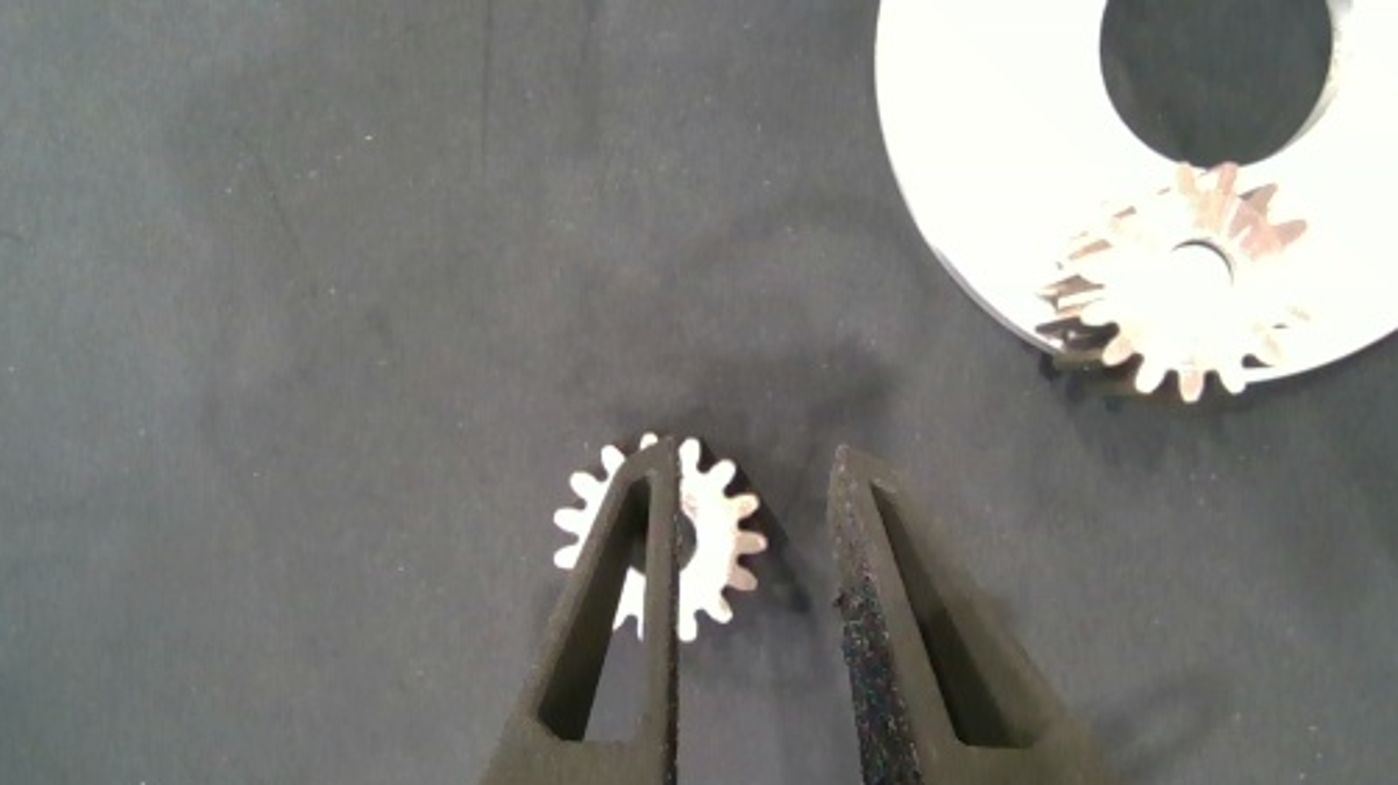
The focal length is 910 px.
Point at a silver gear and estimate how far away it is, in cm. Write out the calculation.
Position in the image: (1193, 324)
Edges: (1134, 204), (1247, 363)
Size in pixels = sqrt((1247 - 1134)**2 + (363 - 204)**2) = 195 px
Actual size ~ 3.7 cm
Distance = focal length * actual size / size in pixels = 910 * 3.7 / 195 = 17.3 cm
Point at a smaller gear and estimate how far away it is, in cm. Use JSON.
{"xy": [717, 510], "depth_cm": 18.5}
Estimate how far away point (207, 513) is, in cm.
21.4
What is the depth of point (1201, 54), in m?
0.192
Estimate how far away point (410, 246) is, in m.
0.206
